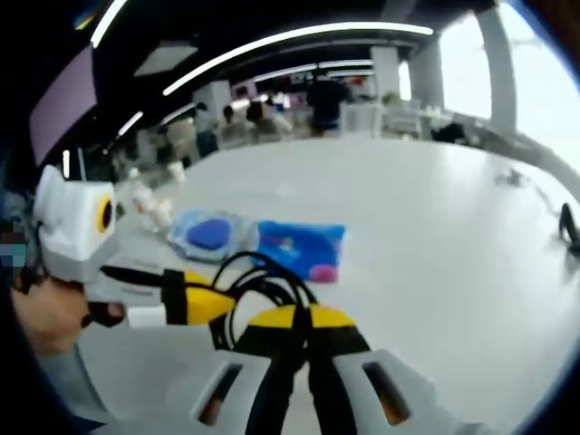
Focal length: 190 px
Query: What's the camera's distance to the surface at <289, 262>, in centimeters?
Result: approximately 26.0 centimeters
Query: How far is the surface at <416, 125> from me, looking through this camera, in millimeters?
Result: approximately 2297 millimeters
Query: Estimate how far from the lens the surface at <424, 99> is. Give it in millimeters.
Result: approximately 3424 millimeters
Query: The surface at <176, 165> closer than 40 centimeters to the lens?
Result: no
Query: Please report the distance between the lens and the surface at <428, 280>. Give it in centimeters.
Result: approximately 19.9 centimeters
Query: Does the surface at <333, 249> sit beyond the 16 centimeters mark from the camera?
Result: yes
